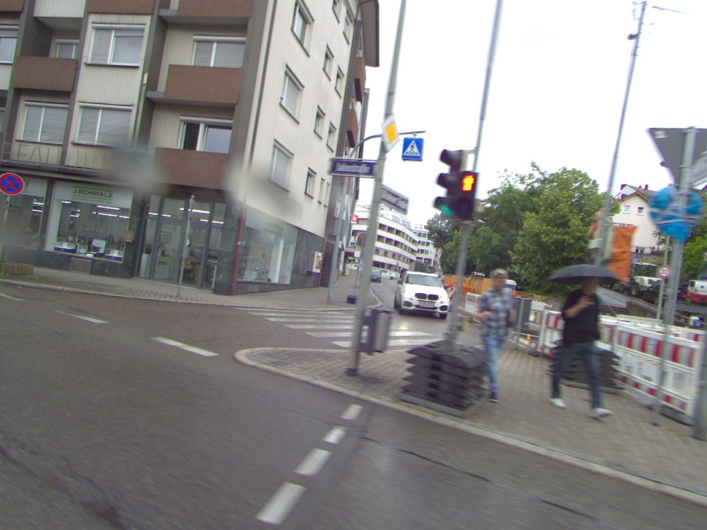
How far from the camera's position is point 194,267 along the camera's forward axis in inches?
865

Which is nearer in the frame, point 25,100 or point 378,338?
point 378,338

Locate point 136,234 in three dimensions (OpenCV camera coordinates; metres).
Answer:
(-8.00, -1.09, 17.11)

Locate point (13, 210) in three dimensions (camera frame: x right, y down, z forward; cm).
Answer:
(-1808, -278, 2485)

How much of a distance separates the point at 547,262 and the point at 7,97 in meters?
31.1

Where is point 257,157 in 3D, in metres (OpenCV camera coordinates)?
(-3.53, -3.77, 16.88)

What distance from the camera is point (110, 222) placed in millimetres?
30597

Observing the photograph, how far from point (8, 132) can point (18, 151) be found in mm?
877

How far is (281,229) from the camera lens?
64.8 feet

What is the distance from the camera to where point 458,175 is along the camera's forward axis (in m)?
5.36

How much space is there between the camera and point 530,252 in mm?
32932

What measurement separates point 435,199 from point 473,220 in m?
0.55

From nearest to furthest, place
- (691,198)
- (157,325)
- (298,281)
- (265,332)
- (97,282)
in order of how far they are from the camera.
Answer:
(691,198) → (157,325) → (265,332) → (97,282) → (298,281)

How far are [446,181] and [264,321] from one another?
693cm

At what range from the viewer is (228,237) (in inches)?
633

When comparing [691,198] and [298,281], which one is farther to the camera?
[298,281]

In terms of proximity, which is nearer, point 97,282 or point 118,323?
point 118,323

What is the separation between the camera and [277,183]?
19.4m

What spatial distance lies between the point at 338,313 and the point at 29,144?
13.8 meters

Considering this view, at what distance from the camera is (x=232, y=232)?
16098mm

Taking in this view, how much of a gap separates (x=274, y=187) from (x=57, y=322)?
38.0 feet

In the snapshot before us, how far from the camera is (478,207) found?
222 inches

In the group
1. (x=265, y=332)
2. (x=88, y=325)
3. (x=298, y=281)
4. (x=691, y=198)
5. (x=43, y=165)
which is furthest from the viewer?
(x=298, y=281)
